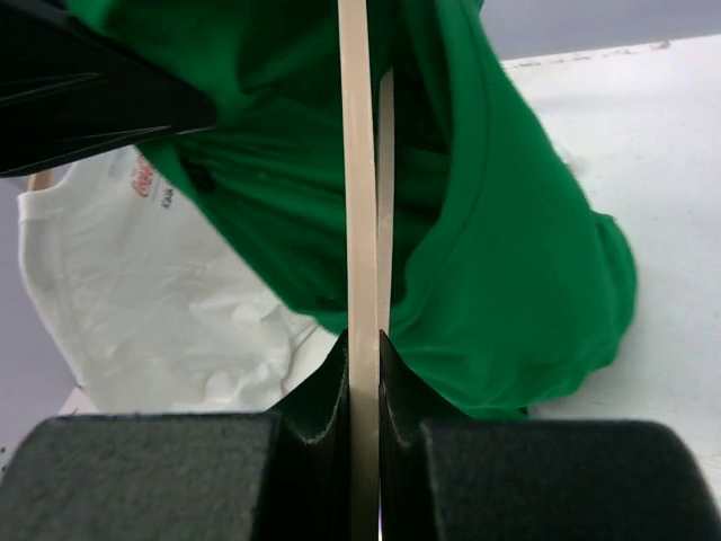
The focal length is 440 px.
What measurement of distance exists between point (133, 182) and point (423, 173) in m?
0.409

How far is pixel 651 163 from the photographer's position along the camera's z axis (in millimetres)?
438

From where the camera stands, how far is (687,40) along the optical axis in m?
0.487

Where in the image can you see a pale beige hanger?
[355,169]

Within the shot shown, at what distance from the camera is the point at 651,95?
47.6 centimetres

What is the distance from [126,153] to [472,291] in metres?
0.437

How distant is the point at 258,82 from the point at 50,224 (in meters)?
0.342

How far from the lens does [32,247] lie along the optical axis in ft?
1.267

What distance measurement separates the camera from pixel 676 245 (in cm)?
38.9

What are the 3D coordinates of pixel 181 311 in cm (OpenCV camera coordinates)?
(-20.9, 3.8, 49.1)

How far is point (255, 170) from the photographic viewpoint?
189 mm

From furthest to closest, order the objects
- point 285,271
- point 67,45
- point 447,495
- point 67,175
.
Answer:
point 67,175 → point 285,271 → point 67,45 → point 447,495

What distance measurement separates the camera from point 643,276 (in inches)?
15.35

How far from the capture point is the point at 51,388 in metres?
0.727

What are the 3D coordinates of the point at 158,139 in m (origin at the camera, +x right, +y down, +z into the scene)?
(-0.080, -0.052, 0.166)

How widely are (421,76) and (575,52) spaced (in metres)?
0.515

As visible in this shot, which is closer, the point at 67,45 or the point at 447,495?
the point at 447,495

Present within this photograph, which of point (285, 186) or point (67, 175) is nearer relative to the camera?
point (285, 186)
